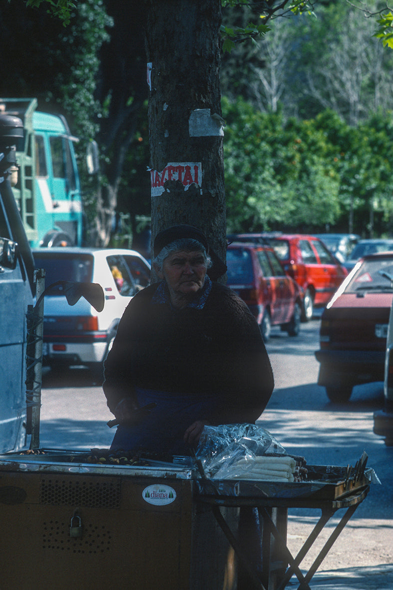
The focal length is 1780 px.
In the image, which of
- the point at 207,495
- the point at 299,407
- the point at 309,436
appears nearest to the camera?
the point at 207,495

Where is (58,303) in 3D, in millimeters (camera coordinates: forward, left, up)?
(22000, 1706, -105)

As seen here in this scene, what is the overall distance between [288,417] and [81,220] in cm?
1772

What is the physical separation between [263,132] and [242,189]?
3895 mm

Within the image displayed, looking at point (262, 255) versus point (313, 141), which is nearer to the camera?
point (262, 255)

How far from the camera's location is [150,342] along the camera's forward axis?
7.06m

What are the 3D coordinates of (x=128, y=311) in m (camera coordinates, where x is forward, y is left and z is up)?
(7.27, 0.28, -0.07)

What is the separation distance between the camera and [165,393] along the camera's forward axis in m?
7.00

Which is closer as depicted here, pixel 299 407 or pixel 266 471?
pixel 266 471

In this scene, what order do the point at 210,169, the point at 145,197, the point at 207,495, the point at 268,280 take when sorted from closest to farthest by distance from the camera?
the point at 207,495 → the point at 210,169 → the point at 268,280 → the point at 145,197

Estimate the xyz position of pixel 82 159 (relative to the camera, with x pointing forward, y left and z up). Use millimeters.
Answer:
(46844, 2990, 3554)

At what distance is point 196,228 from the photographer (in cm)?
829

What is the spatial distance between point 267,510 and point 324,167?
232 ft

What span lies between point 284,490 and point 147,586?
0.54 m

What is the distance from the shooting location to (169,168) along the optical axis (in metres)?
8.54

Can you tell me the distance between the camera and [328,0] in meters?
55.2

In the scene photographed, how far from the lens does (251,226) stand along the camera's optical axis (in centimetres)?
6675

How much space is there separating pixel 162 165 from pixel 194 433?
2200 millimetres

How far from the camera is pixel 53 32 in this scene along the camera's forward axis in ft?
136

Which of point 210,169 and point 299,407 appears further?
point 299,407

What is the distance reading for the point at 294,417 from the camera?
18.8 metres

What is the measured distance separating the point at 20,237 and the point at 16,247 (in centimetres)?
58

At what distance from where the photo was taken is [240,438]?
21.1 ft
